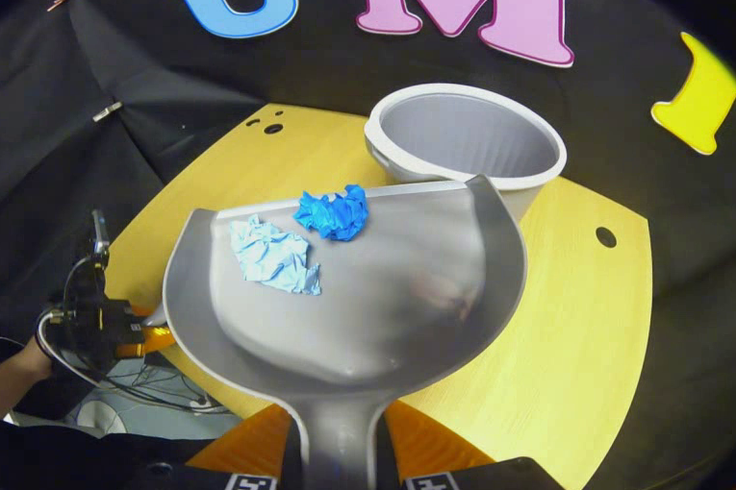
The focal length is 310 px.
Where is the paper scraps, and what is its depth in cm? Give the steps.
Location: (332, 211)
Edge pixels: (297, 222), (367, 209)
Span in the image = √((367 − 297)² + (222 − 209)²) = 71 px
True span ≈ 4.6 cm
Depth = focal length × true span ÷ span in the image = 310 × 4.6 ÷ 71 = 20.1 cm
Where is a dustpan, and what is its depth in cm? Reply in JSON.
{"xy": [351, 315], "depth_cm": 17.4}
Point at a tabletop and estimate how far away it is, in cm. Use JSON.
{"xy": [583, 315], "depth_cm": 33.8}
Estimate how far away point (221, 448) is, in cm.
8.6
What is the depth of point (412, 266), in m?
0.179
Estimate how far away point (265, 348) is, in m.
0.167
